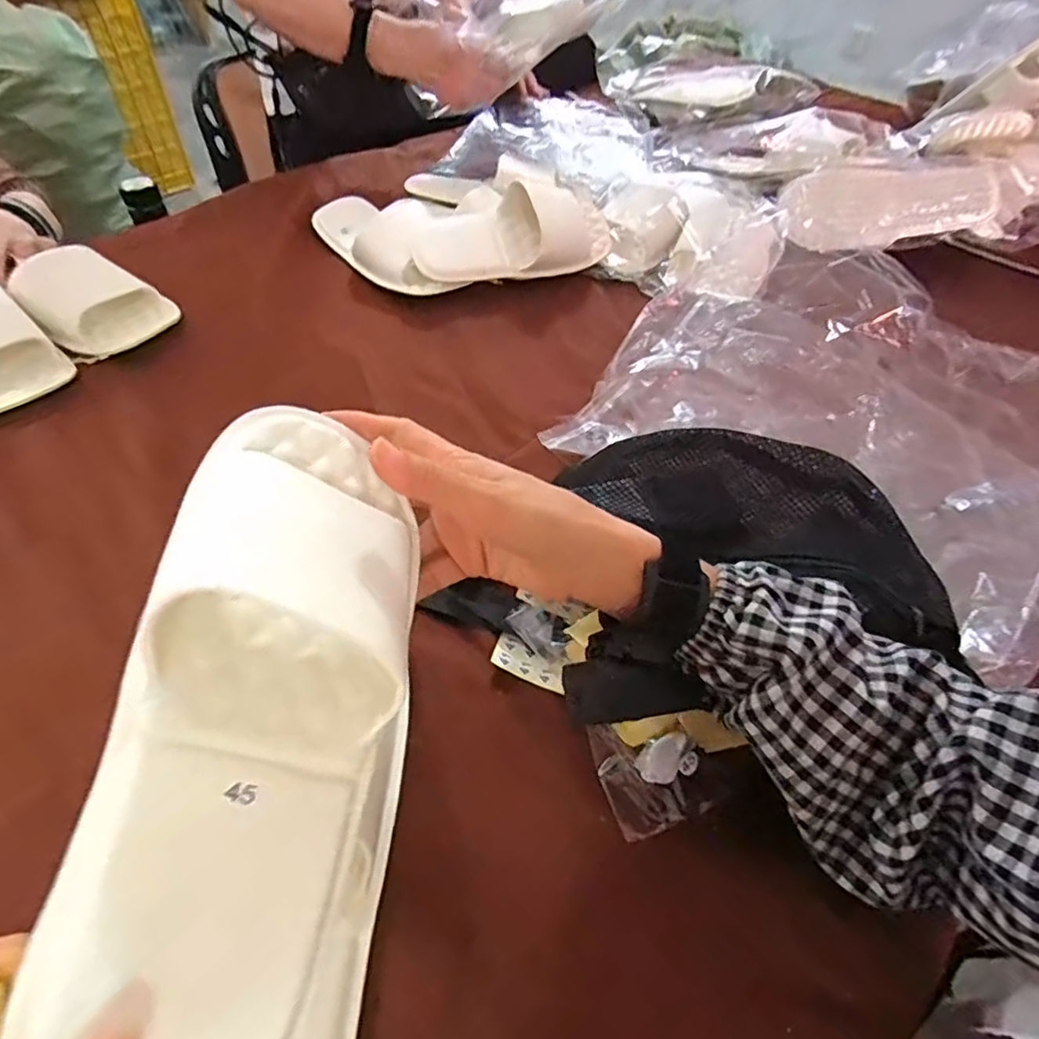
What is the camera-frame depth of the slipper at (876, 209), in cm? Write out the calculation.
Edges: (780, 211), (1000, 201)
Real size across the line of sight ≈ 28.1 cm
Size in the image = √((1000 - 780)² + (211 - 201)²) = 220 px
Focal length ≈ 610 px
Distance from the camera = focal length · real size / size in the image = 610 · 28.1 / 220 = 77.9 cm
